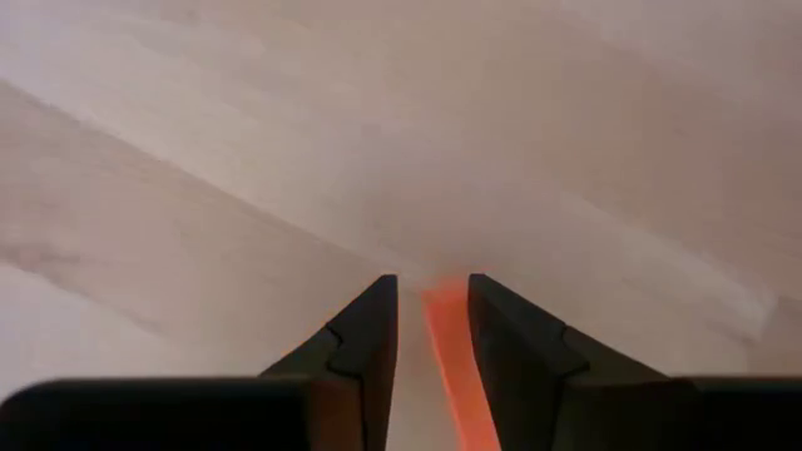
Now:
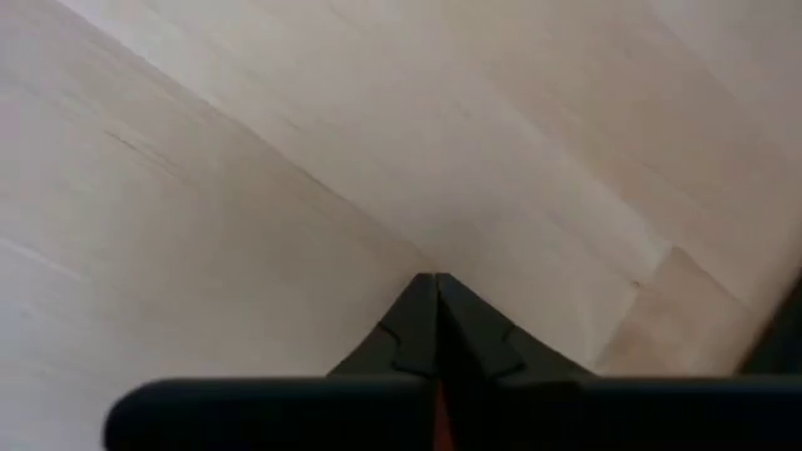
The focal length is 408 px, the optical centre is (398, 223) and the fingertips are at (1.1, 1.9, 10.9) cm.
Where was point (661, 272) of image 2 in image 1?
[770, 327]
